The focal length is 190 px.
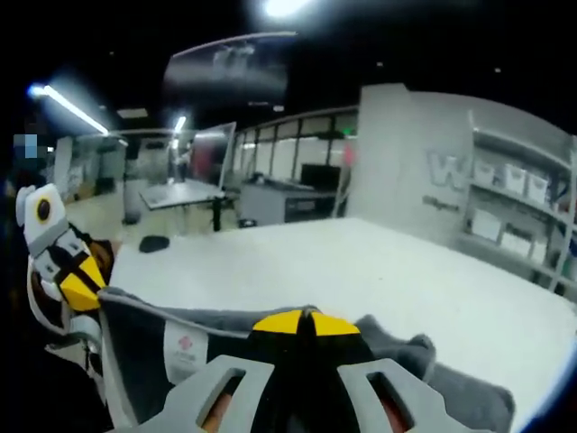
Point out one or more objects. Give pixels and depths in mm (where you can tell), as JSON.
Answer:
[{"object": "white label", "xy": [185, 354]}, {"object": "desk", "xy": [180, 194]}, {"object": "table", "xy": [361, 262], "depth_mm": 531}, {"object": "towel", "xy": [144, 334]}]

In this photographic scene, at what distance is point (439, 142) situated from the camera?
1891 millimetres

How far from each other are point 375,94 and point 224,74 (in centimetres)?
269.3

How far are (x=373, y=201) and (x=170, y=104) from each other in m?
2.62

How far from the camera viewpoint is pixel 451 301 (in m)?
0.34

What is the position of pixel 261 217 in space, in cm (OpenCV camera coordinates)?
(-52.2, -9.2, 252.2)

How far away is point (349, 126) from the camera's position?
10.785 feet

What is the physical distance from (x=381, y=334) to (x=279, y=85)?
70.5cm

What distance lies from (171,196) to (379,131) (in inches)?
107.38

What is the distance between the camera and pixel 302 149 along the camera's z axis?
4.14 metres

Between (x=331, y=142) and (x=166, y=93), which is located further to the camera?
(x=331, y=142)

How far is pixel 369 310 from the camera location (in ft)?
1.05

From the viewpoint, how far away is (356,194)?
8.920 ft

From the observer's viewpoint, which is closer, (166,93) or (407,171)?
(166,93)

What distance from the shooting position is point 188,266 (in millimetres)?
378

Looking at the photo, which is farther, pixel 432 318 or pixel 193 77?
pixel 193 77

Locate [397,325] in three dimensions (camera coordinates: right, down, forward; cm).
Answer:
(17.2, 18.0, 27.7)

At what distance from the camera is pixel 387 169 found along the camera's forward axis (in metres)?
2.42
